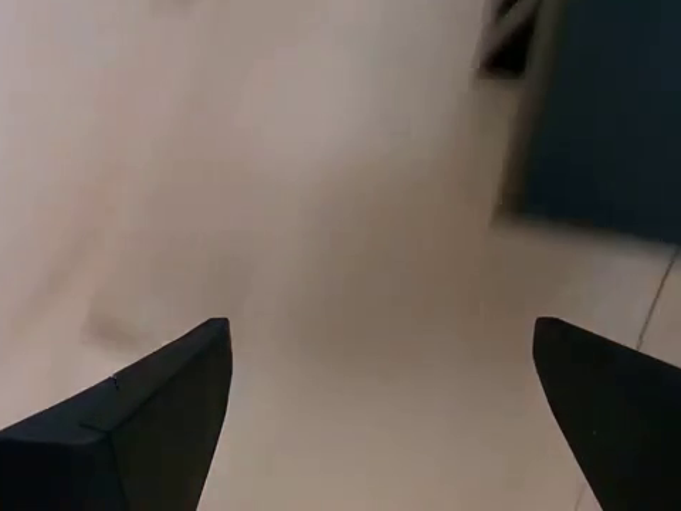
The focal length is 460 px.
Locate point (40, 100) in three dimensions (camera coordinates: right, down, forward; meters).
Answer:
(-0.078, -0.040, 0.120)

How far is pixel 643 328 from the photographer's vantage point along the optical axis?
0.123 meters

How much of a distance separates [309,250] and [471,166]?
0.048 metres

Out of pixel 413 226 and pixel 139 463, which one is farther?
pixel 413 226

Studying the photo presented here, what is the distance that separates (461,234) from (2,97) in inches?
4.95

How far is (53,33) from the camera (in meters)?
0.118

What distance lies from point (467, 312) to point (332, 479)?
6.1 centimetres

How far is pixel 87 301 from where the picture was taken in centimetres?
12.7

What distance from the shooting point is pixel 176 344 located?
87 millimetres

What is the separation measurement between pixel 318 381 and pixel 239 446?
0.030 metres

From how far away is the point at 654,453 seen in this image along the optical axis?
0.069 meters

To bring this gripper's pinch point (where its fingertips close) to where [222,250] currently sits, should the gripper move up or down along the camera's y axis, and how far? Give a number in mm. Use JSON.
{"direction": "up", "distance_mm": 21}

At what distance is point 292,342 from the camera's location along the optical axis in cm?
12.6

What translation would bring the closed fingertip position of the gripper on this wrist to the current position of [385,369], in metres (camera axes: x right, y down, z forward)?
(0.001, 0.011, 0.017)

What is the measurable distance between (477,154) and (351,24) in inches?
1.80

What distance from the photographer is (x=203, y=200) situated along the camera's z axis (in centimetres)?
12.2

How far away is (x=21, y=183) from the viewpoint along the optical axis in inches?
4.85

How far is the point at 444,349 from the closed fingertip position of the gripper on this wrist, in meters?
0.024

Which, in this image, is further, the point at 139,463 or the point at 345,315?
the point at 345,315

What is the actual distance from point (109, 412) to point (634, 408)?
0.080 metres

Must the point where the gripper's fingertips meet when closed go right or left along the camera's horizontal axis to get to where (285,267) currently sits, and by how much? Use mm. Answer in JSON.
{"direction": "left", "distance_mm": 26}

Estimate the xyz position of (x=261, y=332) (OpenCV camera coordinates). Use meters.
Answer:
(-0.022, 0.021, 0.126)

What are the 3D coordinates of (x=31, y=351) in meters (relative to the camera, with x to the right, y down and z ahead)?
(-0.087, 0.027, 0.129)

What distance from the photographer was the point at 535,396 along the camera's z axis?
126 millimetres
